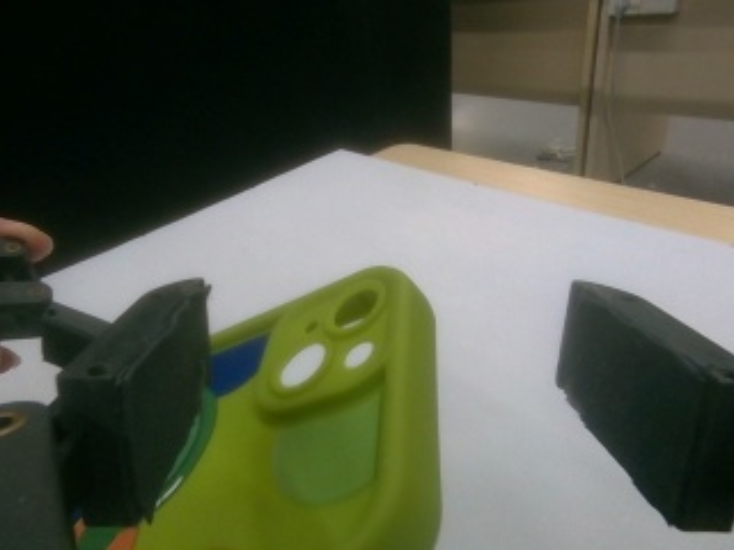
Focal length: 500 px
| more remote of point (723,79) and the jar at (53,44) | not in view |
